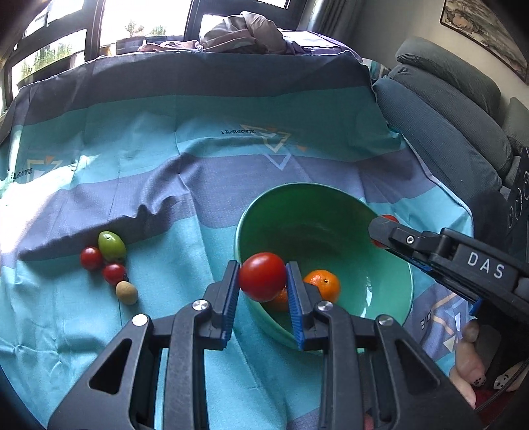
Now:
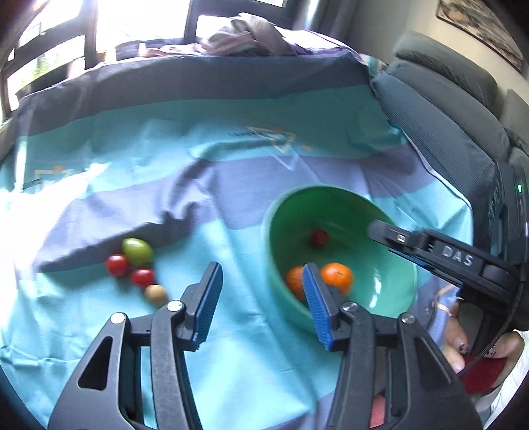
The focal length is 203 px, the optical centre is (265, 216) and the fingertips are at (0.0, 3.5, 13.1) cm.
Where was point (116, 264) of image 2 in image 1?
[89, 257]
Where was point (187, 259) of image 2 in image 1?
[160, 256]
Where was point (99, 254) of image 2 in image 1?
[75, 246]
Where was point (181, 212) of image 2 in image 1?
[157, 207]
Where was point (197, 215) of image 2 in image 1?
[173, 210]
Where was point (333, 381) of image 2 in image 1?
[310, 400]
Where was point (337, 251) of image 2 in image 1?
[325, 257]
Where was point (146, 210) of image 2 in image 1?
[124, 204]
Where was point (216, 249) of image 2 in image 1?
[189, 248]
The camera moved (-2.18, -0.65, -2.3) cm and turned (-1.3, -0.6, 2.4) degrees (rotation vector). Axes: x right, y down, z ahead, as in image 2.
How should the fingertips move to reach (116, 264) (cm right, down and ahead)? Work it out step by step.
Match in image 1: (89, 257)
Lens distortion: too large to triangulate
Depth by eye ~ 19.8 cm
Right of the camera ~ -18.5 cm
Down from the camera ~ 5.9 cm
Offset = (right, down, depth) - fingertips = (-18.5, 5.9, 19.8) - (0.0, 3.5, 13.1) = (-18.5, 2.4, 6.7) cm
Between the fingers? no
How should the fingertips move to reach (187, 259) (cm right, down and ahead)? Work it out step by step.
Match in image 1: (160, 256)
Lens distortion: too large to triangulate
Depth by eye ~ 24.4 cm
Right of the camera ~ -10.0 cm
Down from the camera ~ 5.6 cm
Offset = (right, down, depth) - fingertips = (-10.0, 5.6, 24.4) - (0.0, 3.5, 13.1) = (-10.0, 2.1, 11.3) cm
Between the fingers? no
